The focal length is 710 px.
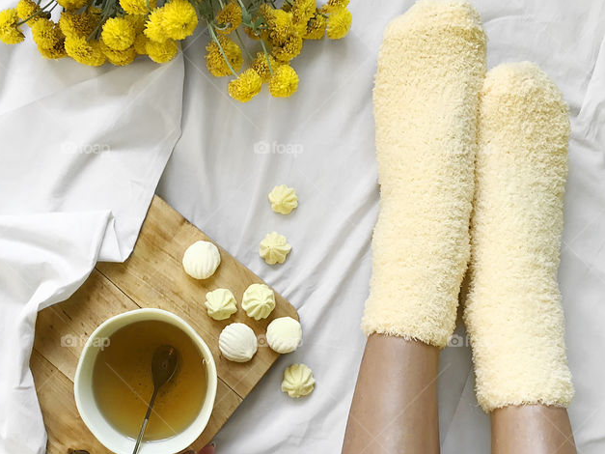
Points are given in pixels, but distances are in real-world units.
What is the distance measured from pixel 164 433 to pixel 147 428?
0.7 inches

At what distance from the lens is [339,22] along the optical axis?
788mm

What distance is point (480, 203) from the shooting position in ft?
2.77

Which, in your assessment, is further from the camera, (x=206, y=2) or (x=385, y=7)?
(x=385, y=7)

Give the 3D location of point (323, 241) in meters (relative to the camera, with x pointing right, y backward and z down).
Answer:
(0.02, -0.85, 0.02)

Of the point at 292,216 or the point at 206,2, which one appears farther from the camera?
the point at 292,216

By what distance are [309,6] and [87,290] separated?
398 millimetres

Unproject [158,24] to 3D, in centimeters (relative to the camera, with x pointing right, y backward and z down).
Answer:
(-14, -66, -19)

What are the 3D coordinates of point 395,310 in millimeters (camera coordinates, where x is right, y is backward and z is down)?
(99, -776, 90)

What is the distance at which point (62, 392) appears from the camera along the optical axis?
2.58ft

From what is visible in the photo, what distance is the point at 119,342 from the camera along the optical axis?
728mm

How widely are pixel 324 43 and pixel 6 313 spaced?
0.49 m

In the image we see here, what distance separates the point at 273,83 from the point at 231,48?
0.06 metres

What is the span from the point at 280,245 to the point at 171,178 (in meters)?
0.16

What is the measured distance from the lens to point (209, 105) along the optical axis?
0.85 m

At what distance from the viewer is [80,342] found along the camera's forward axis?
79 cm

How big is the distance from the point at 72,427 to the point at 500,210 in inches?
21.4

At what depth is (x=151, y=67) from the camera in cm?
82

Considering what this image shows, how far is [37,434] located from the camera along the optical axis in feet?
2.52

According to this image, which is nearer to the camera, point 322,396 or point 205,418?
point 205,418

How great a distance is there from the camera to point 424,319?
77cm
